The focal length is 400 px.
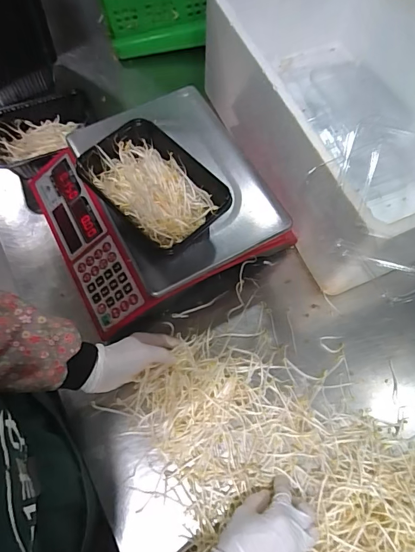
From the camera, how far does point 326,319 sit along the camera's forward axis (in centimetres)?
60.7

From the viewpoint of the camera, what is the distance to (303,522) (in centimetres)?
44.3

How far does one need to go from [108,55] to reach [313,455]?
81.7cm

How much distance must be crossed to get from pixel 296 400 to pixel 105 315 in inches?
11.47

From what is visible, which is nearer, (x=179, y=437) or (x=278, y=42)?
(x=179, y=437)

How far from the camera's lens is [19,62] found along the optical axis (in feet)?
2.410

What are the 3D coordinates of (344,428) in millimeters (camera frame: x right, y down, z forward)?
(185, 207, 537)

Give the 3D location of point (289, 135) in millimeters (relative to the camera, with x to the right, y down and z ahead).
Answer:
(113, -193, 543)

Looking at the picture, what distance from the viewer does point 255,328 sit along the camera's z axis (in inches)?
23.56

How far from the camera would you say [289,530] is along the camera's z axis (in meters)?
0.422

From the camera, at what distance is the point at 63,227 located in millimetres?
613

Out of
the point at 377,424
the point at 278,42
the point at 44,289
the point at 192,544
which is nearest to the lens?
the point at 192,544

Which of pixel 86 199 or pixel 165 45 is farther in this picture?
pixel 165 45

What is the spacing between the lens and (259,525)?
0.424m

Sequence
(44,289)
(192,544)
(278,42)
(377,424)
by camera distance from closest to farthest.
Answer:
(192,544), (377,424), (44,289), (278,42)

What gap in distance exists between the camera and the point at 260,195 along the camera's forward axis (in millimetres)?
566

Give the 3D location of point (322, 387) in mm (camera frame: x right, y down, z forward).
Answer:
(163, 158, 561)

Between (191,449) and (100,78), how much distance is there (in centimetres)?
71.2

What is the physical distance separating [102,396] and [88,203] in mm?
278

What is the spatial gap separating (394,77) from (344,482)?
0.660 meters

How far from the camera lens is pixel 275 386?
56.3 cm

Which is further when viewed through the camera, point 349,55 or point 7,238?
point 349,55

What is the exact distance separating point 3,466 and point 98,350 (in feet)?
0.664
